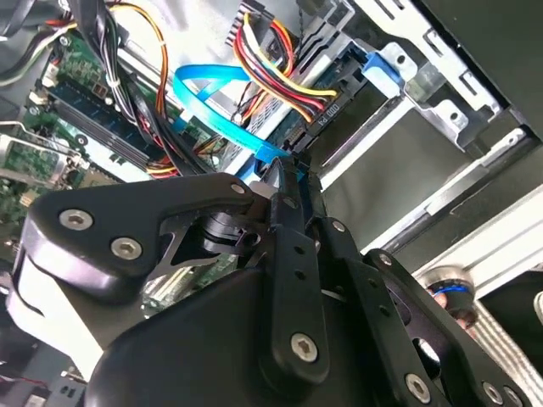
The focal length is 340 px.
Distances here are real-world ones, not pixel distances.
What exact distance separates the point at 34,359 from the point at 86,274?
32.1 cm

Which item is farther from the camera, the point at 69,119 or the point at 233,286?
the point at 69,119

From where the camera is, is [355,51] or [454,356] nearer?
[454,356]

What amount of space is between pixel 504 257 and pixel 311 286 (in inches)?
16.53

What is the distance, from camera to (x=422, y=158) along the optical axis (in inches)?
8.34

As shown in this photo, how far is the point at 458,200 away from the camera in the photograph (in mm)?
153

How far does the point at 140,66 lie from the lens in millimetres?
283

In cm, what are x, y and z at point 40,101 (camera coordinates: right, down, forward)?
(-18.7, -8.2, 27.1)

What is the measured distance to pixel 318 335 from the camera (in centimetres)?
6.8

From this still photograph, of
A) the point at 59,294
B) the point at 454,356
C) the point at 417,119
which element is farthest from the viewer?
the point at 417,119

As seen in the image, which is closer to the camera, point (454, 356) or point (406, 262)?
point (454, 356)

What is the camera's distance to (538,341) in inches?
25.53

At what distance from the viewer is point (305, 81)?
0.495ft

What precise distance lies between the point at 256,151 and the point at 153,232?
9.3 cm

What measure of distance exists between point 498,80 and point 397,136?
133 mm

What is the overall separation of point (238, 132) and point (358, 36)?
68 millimetres

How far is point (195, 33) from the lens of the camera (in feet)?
0.90

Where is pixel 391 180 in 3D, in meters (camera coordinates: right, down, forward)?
(0.084, -0.015, 0.231)

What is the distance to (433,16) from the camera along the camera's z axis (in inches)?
4.58

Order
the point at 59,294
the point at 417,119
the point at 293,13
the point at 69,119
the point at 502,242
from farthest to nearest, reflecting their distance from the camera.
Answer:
1. the point at 502,242
2. the point at 69,119
3. the point at 293,13
4. the point at 417,119
5. the point at 59,294

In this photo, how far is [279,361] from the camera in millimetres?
59

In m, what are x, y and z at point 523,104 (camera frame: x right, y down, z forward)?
(0.097, -0.037, 0.127)

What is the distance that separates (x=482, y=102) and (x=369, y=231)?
4.32 inches
